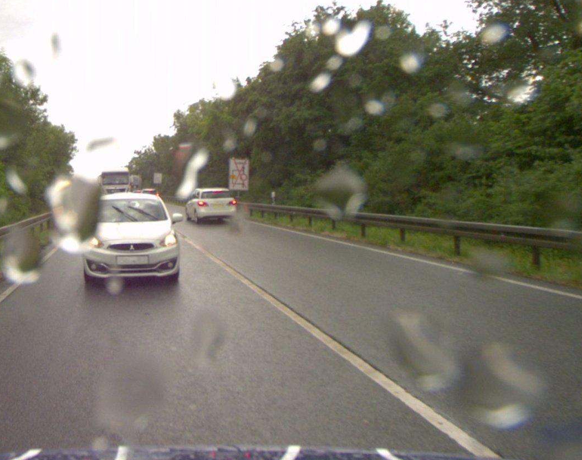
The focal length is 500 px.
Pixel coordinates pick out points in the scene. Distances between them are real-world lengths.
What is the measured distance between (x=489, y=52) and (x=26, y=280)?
26.1 meters

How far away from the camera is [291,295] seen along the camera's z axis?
822 centimetres

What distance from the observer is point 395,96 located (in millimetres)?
24873

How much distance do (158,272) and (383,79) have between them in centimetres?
1885

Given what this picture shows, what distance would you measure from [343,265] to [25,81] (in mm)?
23112

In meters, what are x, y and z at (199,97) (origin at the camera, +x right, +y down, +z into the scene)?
(-13.26, -19.23, 72.18)

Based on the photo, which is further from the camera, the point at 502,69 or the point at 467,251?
the point at 502,69

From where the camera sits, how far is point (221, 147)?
42.6 metres

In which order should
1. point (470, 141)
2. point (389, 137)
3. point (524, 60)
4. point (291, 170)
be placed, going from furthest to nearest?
point (291, 170)
point (524, 60)
point (389, 137)
point (470, 141)

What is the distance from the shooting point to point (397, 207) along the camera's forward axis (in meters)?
18.7

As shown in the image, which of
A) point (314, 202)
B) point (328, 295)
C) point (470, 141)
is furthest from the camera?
point (314, 202)

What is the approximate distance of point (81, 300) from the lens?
7.27 metres

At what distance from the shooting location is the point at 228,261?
11.6 m

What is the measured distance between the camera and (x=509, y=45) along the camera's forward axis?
88.0 ft

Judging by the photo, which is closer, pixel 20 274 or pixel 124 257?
pixel 124 257

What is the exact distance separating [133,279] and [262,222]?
573 inches

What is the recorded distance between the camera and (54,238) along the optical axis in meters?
15.6

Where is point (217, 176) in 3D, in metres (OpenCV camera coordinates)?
(-7.01, -4.85, 46.67)

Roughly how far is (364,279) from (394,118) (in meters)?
12.6

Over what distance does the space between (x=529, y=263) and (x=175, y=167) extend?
6012 cm

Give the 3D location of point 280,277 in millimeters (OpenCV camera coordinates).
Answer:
(-310, 863, 9625)

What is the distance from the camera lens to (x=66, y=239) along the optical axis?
15826mm

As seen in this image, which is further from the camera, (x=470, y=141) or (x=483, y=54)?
(x=483, y=54)
